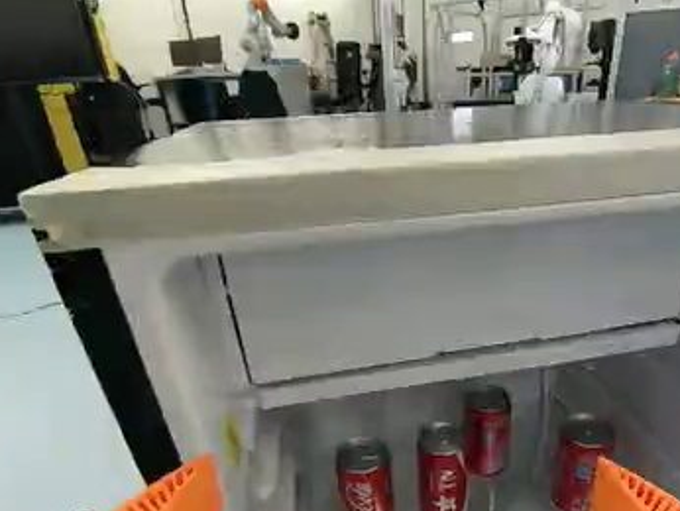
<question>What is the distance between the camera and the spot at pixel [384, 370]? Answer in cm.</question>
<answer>33 cm</answer>
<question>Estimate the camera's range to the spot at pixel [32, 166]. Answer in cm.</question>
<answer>397 cm</answer>
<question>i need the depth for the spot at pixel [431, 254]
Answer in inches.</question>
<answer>12 in</answer>
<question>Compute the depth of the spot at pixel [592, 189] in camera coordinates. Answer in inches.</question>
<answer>8 in</answer>
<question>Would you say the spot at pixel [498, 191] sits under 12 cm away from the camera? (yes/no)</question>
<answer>No</answer>
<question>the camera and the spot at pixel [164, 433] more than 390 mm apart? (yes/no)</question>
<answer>No</answer>
